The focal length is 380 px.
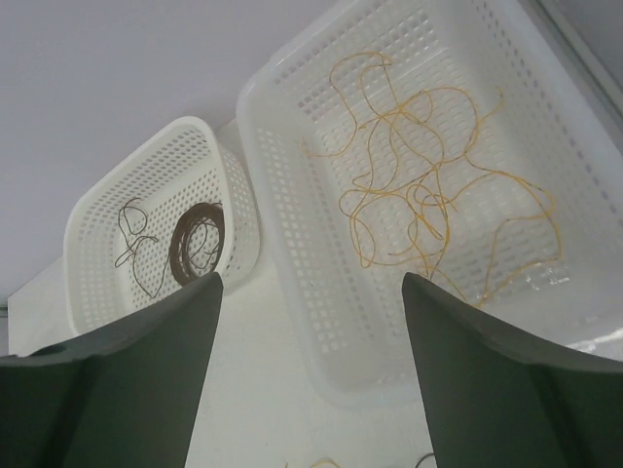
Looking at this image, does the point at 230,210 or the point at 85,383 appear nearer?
the point at 85,383

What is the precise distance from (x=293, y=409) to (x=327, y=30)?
42.8 cm

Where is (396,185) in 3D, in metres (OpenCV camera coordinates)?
(0.095, -0.056, 0.423)

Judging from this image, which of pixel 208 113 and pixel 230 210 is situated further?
pixel 208 113

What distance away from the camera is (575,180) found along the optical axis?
298mm

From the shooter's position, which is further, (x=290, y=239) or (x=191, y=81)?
(x=191, y=81)

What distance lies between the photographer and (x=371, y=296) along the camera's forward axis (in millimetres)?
411

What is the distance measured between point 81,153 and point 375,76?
1.410 feet

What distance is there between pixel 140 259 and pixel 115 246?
6.8 cm

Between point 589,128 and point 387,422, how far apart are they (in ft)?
1.06

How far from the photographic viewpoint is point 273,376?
18.68 inches

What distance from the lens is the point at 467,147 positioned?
1.289 feet

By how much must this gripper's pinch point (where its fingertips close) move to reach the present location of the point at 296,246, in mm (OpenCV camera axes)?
(-14, -7, 231)

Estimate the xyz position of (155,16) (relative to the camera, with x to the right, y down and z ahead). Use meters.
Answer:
(-0.169, -0.236, 0.404)

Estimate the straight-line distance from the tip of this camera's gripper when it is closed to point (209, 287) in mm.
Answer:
39

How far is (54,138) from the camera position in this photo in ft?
1.67

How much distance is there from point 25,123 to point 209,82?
0.772 feet

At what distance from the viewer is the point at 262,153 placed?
1.350ft

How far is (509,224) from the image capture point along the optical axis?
1.182ft

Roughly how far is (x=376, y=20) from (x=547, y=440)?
0.42 metres

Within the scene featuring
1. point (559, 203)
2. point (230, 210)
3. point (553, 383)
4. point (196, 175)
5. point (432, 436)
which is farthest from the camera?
point (196, 175)

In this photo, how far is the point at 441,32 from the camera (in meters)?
0.41

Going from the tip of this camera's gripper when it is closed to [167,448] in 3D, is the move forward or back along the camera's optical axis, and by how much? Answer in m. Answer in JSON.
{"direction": "back", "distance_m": 0.055}

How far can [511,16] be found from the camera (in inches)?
11.87

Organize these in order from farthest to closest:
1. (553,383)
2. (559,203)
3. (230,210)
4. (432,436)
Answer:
(230,210) > (559,203) > (432,436) > (553,383)

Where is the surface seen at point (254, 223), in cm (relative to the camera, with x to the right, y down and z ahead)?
(-7.4, -1.5, 48.5)

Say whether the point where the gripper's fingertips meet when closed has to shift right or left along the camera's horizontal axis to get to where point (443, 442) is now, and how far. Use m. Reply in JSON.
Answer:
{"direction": "right", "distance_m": 0.037}
